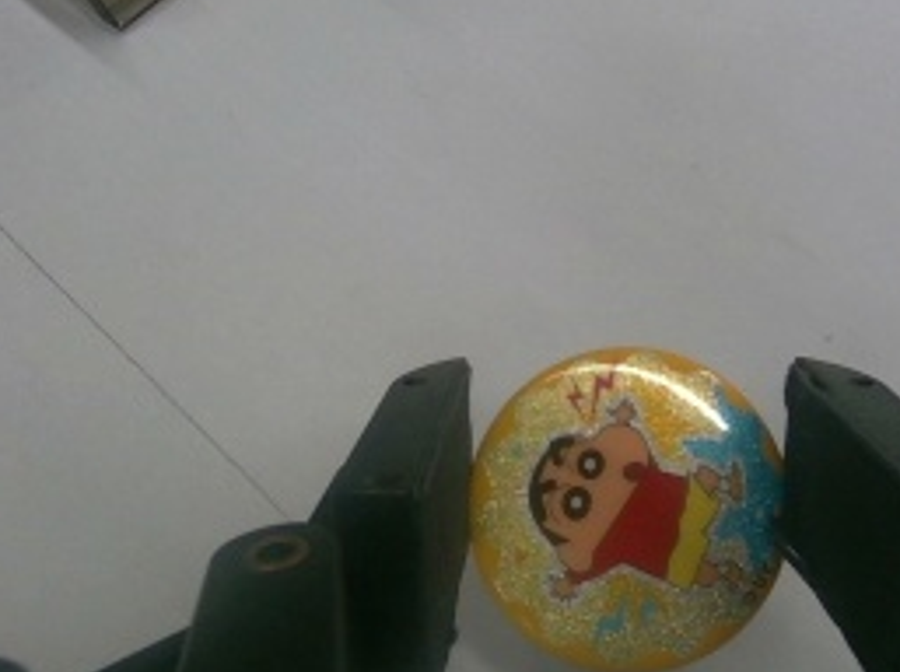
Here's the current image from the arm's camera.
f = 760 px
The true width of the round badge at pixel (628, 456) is 3.5 cm.
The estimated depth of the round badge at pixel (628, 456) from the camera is 8.5 cm.
